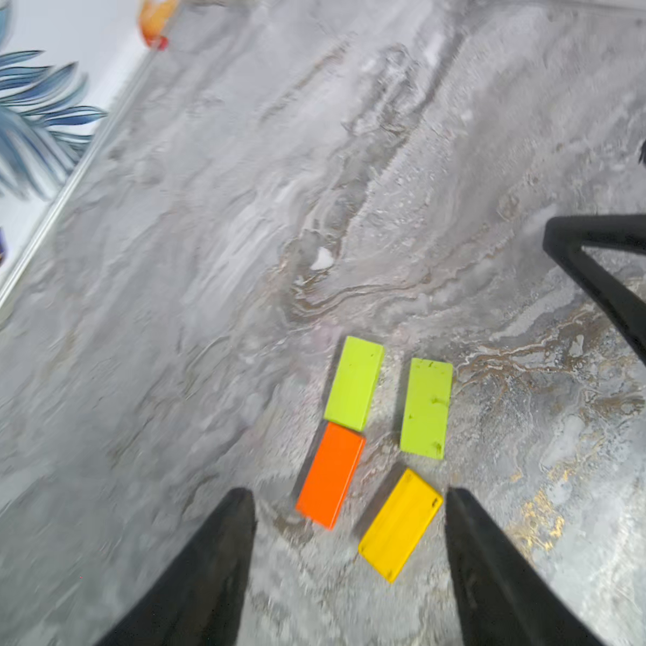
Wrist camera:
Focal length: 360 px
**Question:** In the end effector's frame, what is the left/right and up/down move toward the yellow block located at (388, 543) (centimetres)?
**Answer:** The in-plane displacement from the gripper axis to the yellow block located at (388, 543) amounts to 2.5 centimetres to the right and 14.7 centimetres down.

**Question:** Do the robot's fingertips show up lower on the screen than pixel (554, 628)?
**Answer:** No.

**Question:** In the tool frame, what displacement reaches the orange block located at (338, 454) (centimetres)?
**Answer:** Move the gripper 0.9 centimetres to the left, 11.4 centimetres down and 12.0 centimetres forward.

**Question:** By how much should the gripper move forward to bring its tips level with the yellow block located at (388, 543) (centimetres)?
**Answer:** 8.1 centimetres.

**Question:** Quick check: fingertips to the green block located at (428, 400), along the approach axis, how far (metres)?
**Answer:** It's 0.133 metres.

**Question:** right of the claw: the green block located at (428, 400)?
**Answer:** yes

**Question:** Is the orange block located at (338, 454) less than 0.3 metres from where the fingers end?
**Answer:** yes

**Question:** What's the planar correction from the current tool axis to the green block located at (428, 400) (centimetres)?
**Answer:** The in-plane displacement from the gripper axis to the green block located at (428, 400) amounts to 5.4 centimetres to the right and 7.9 centimetres down.

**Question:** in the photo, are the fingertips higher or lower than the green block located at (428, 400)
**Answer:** In the photo, the fingertips appear lower than the green block located at (428, 400).

